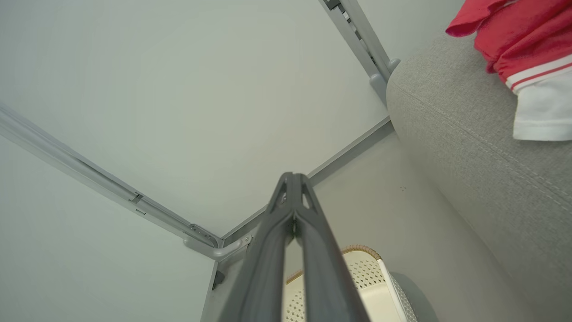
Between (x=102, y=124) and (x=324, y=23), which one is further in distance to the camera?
(x=102, y=124)

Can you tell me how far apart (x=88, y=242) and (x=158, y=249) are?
0.679 ft

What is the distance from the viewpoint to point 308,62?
658 millimetres

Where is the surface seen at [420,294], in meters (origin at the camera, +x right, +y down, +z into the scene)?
(0.269, 0.267, 0.437)

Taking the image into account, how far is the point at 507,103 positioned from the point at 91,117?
0.992 meters

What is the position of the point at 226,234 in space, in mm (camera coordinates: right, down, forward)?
(-272, 338, 1027)

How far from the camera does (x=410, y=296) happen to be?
0.448 m

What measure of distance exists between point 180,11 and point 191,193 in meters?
0.625

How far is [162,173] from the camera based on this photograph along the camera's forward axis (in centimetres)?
84.0

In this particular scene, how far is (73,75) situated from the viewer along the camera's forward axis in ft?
2.091

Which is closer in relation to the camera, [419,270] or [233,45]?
[419,270]

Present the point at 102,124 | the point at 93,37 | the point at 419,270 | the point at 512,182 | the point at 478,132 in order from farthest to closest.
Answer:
1. the point at 102,124
2. the point at 93,37
3. the point at 419,270
4. the point at 478,132
5. the point at 512,182

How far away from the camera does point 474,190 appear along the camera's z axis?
0.792 ft

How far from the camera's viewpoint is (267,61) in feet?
2.146

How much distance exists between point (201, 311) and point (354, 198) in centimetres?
65.8

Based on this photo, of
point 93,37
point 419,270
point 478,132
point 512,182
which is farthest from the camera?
point 93,37

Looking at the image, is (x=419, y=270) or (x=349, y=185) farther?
(x=349, y=185)

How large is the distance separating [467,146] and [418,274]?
344 millimetres

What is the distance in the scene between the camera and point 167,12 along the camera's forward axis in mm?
576

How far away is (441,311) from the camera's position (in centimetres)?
39.6

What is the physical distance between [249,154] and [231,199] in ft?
0.751

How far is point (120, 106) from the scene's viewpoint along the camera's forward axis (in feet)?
2.292

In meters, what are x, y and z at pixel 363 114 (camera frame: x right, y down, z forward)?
(0.261, -0.156, 0.750)
